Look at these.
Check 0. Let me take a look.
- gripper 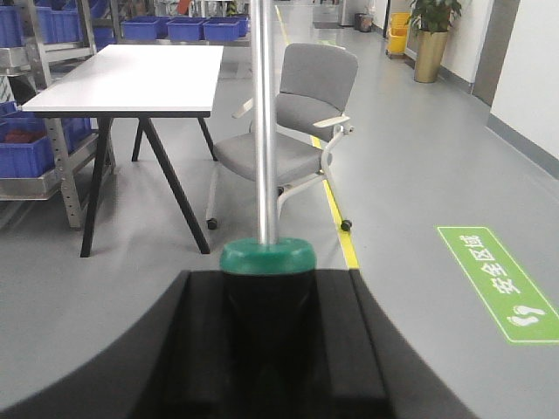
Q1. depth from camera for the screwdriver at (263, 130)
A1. 0.14 metres

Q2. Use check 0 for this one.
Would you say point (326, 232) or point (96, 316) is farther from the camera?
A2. Point (326, 232)

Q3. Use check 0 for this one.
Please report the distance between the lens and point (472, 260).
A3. 1.94 metres

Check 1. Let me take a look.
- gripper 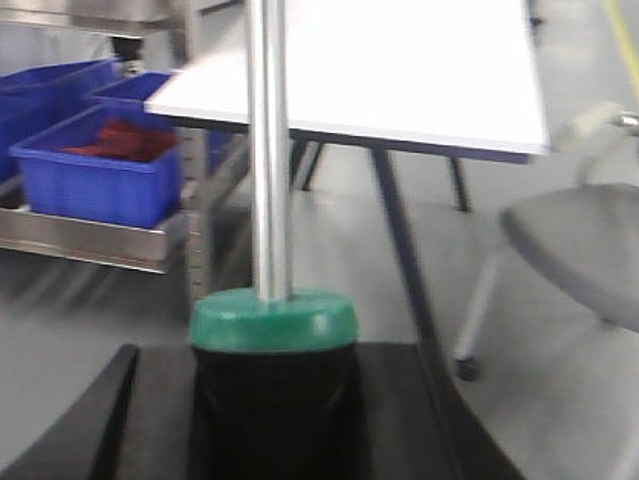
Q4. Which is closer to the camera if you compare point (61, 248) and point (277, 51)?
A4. Point (277, 51)

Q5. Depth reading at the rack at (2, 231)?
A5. 1.70 metres

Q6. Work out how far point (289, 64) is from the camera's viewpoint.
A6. 1.43 metres

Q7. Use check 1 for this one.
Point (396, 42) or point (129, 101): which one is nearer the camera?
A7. Point (396, 42)

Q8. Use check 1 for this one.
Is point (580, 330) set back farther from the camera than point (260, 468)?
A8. Yep

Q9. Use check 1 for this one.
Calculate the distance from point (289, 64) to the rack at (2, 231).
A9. 0.79 metres

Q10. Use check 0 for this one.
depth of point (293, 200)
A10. 2.37 metres

